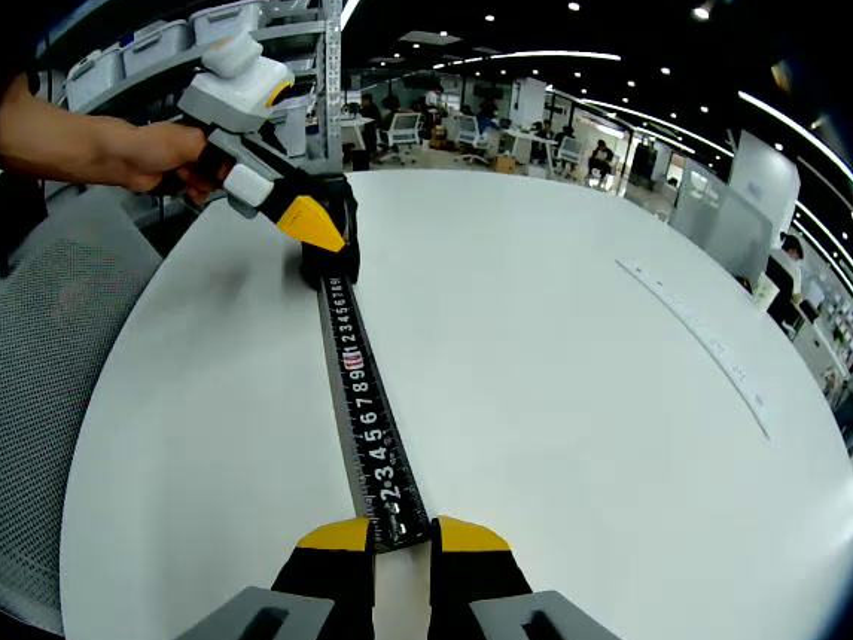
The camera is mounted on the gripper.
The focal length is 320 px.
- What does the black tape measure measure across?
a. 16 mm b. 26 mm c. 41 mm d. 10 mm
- b.
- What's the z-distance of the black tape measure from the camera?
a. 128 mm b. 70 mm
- a.
